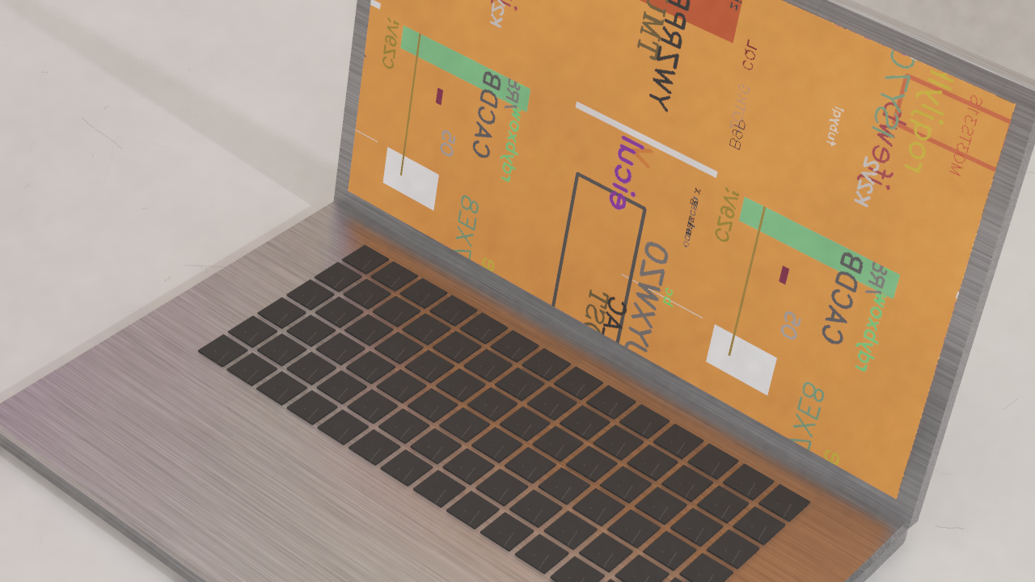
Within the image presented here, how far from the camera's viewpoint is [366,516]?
89.9 cm

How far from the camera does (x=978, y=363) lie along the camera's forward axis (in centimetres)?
101.8

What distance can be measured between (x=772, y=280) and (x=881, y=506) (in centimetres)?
10.8

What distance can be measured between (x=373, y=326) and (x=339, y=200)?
0.336ft

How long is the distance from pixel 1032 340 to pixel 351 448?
0.341m

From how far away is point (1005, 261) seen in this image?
1.083 m

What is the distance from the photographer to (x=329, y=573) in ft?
2.861

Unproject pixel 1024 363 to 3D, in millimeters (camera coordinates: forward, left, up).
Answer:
(1020, -242, -35)

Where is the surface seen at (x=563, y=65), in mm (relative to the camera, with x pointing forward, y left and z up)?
(949, -21, 100)

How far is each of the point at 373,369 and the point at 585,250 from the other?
4.36 inches

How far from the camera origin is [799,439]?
0.934 m

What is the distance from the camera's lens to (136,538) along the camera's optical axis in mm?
891

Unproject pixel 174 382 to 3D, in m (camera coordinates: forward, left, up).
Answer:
(0.959, 0.154, -0.041)

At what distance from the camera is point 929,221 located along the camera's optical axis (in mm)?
854

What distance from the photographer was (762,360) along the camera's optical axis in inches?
36.72

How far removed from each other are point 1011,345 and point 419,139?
30.2 cm

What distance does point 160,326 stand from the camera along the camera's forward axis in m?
0.990

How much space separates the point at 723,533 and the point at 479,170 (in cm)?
21.6

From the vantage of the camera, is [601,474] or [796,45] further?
[601,474]
